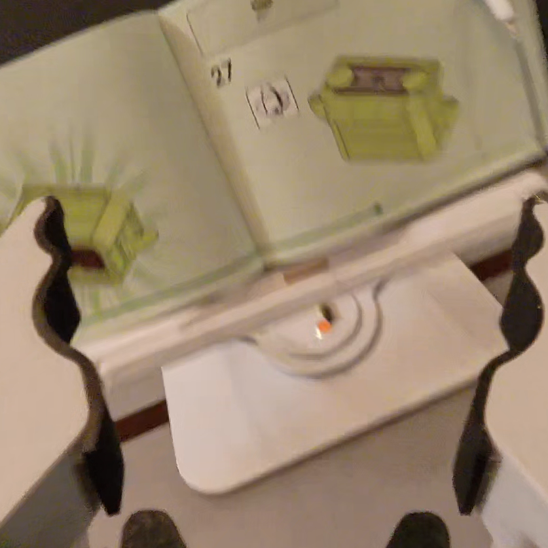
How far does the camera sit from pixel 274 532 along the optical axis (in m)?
0.29

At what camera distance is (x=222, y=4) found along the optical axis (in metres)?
0.18

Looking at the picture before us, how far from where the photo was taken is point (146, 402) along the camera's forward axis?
1.218 feet

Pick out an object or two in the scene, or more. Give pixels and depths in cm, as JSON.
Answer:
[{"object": "booklet", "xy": [182, 120], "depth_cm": 18.8}]

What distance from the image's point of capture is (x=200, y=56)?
185 millimetres

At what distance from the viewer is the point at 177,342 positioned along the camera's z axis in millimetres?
202

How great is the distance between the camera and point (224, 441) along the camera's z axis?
330 millimetres
